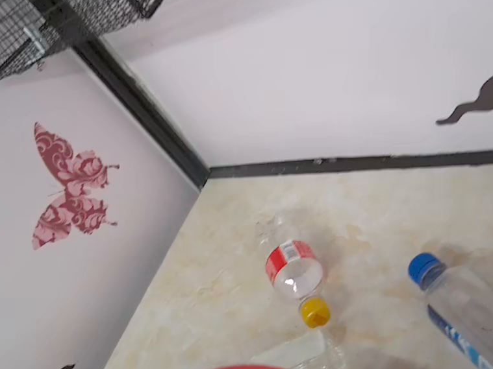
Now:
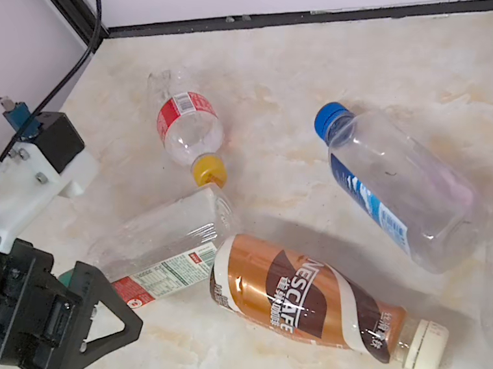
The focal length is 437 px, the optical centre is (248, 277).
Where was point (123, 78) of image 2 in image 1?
[227, 214]
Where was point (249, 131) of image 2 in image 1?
[345, 268]
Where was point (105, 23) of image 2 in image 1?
[208, 164]
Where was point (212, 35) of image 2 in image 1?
[304, 178]
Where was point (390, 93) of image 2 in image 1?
[475, 237]
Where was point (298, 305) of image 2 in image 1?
out of view
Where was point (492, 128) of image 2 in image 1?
out of view
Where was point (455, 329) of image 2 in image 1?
out of view
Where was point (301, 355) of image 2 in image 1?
out of view
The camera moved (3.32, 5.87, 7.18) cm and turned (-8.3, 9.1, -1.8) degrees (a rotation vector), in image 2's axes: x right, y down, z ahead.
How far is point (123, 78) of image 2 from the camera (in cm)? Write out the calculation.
Same point in image 1: (227, 214)
Lens distortion: small, but non-square pixels can throw off triangulation
Depth: about 61.7 cm
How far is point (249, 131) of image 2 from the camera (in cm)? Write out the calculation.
Same point in image 1: (345, 268)
Lens distortion: small, but non-square pixels can throw off triangulation
Depth: about 46.2 cm
